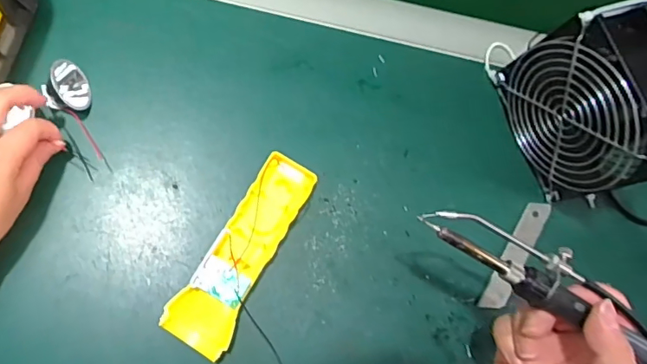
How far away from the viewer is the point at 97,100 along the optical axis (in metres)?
0.403

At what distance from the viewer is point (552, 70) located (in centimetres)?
41.3

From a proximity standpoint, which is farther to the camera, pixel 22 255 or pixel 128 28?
pixel 128 28

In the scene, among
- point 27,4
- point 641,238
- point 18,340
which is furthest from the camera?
point 641,238

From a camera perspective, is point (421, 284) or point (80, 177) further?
point (421, 284)

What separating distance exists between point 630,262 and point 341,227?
23.5 cm

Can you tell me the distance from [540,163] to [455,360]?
0.174 metres

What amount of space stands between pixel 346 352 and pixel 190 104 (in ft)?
0.786

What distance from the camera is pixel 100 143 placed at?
395 millimetres

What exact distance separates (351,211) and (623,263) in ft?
0.733

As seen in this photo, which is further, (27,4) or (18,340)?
(27,4)

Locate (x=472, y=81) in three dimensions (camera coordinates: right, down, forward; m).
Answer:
(0.127, -0.092, 0.480)

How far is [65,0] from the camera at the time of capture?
0.414 metres

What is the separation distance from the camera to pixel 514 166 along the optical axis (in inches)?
18.45

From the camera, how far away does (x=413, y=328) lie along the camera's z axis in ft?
1.374

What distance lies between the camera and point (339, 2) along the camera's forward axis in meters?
0.481

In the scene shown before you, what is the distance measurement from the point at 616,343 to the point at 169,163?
1.043ft

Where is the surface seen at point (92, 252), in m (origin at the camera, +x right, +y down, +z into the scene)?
(-0.187, 0.058, 0.377)

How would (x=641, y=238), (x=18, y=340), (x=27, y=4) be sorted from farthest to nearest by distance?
(x=641, y=238)
(x=27, y=4)
(x=18, y=340)

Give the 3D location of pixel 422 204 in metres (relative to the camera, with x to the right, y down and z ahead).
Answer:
(0.078, 0.017, 0.446)

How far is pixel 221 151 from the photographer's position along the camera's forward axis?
0.423 metres

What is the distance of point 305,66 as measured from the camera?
450 millimetres

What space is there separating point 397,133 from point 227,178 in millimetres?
152
